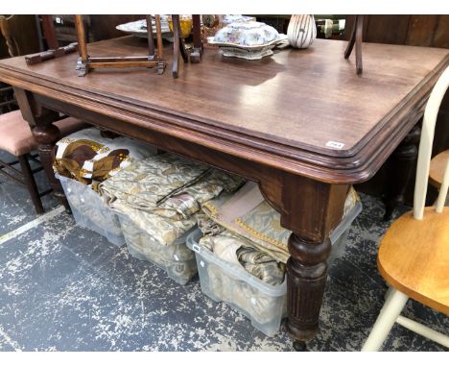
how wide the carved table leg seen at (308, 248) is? 12.9 centimeters
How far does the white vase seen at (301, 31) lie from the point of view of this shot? 233.1 centimeters
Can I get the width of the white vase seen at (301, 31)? 14.2 centimeters
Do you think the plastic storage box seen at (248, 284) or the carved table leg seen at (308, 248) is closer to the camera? the carved table leg
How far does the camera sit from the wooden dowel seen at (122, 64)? 216.8 centimeters
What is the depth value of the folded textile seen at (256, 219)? 209.9 centimeters
